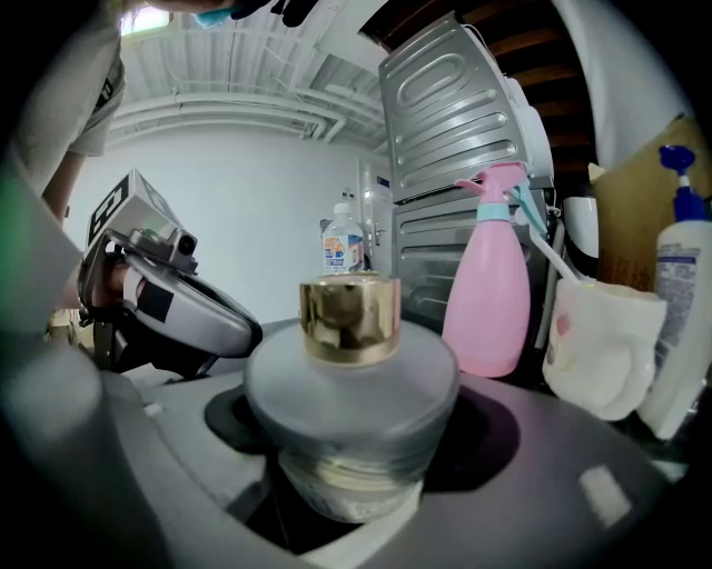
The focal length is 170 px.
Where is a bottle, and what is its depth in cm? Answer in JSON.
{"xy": [342, 238], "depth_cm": 27.3}
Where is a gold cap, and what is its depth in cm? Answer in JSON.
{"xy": [349, 315], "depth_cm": 6.9}
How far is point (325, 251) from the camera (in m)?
0.291
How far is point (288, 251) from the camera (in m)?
1.720
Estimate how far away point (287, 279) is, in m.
1.742
